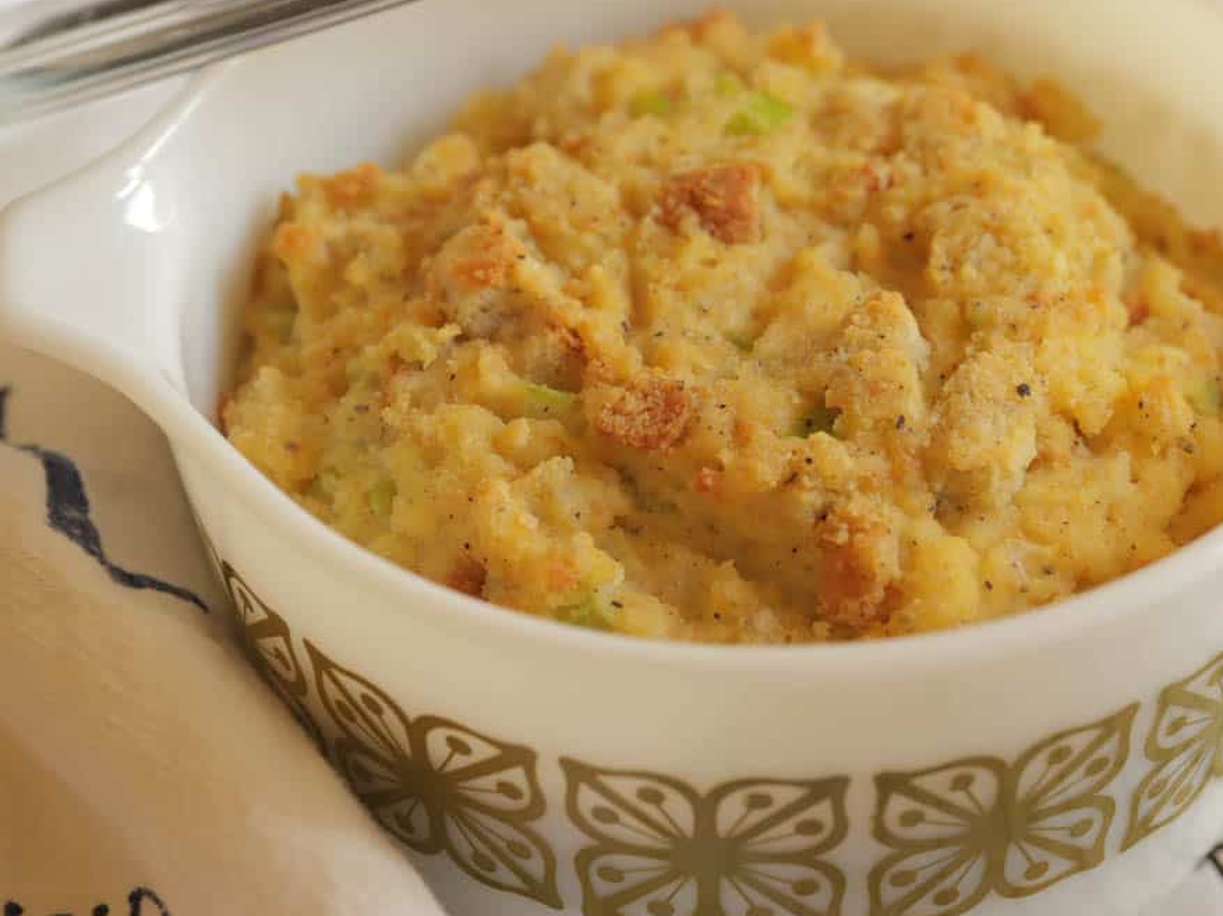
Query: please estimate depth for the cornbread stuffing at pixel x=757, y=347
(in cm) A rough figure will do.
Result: 34 centimeters
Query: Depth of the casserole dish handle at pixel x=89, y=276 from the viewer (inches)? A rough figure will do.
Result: 13 inches
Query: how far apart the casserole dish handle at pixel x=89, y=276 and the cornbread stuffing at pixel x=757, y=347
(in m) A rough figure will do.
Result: 0.08 meters
